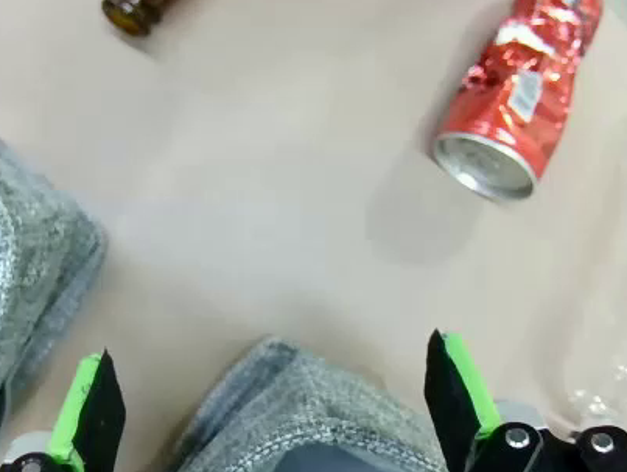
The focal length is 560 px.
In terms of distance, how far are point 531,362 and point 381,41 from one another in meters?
0.182

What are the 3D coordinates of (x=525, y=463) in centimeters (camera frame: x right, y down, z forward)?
(4.1, 4.3, 9.7)

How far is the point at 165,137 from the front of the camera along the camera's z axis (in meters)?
0.246

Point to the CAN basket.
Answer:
(290, 426)

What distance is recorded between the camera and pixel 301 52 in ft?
0.869

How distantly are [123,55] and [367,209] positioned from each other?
13.5cm

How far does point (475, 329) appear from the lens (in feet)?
0.898

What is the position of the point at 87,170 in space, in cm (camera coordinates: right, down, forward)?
(-10.0, -2.9, 23.7)

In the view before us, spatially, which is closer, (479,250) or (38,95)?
(38,95)

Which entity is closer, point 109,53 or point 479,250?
point 109,53

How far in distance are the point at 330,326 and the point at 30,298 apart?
0.455 feet

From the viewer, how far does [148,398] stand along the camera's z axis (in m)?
0.235

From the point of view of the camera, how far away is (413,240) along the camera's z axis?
27.0 centimetres

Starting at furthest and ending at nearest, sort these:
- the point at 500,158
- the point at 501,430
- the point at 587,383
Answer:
the point at 587,383 → the point at 500,158 → the point at 501,430

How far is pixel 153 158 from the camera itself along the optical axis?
0.801 ft

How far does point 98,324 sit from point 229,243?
0.068 metres

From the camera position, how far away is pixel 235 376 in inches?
9.52

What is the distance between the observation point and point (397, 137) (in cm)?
27.3
